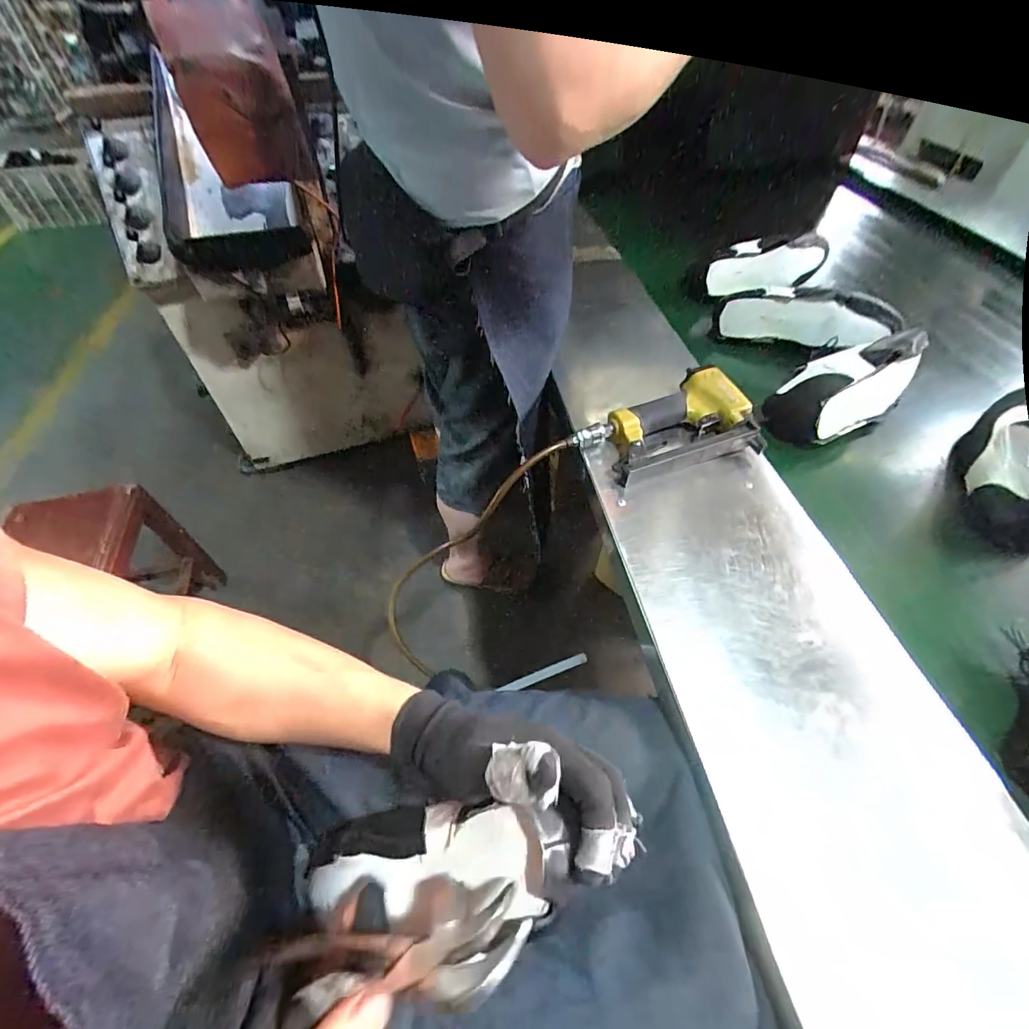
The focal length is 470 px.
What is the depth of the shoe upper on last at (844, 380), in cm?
65.9
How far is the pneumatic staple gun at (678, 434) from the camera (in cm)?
58.7
